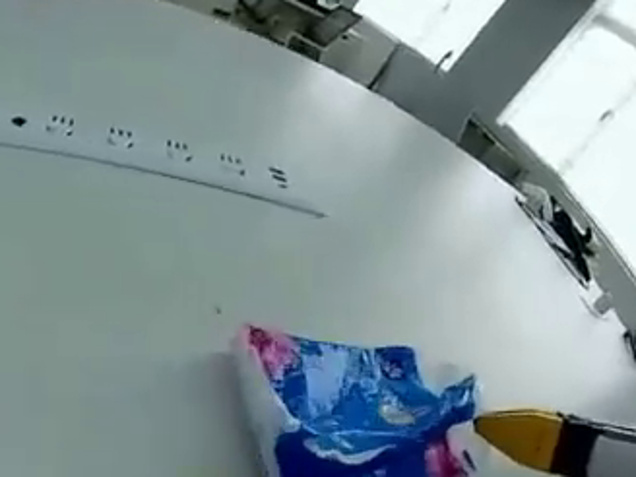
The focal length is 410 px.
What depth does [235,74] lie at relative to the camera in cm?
46.6

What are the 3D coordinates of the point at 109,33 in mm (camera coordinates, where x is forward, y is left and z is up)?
(380, 224, 243)

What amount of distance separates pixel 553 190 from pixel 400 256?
223.8 centimetres

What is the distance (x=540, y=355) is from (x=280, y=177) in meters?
0.33

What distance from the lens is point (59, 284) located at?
14.4 cm

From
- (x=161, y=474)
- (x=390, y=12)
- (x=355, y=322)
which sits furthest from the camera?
(x=390, y=12)

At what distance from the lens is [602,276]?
1777 millimetres

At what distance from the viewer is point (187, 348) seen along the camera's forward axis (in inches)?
6.30

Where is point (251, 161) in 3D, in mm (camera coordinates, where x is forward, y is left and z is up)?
(314, 51, 61)

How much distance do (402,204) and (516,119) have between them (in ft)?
8.00

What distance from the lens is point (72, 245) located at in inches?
6.38

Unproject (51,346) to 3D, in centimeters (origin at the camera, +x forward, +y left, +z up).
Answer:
(12.3, 9.8, -3.6)

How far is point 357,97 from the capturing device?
2.484 feet

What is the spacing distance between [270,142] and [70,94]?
0.584ft

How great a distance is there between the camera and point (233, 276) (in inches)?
8.18

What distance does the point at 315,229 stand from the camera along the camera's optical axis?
0.29 m

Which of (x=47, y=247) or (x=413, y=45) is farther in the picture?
(x=413, y=45)

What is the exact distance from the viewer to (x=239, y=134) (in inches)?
13.33

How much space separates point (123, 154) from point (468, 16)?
11.216 ft

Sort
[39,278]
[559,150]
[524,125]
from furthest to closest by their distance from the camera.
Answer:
[524,125]
[559,150]
[39,278]

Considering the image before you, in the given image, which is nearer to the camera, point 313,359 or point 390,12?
point 313,359

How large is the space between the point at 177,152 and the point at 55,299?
0.15m

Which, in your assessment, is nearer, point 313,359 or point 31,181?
point 313,359
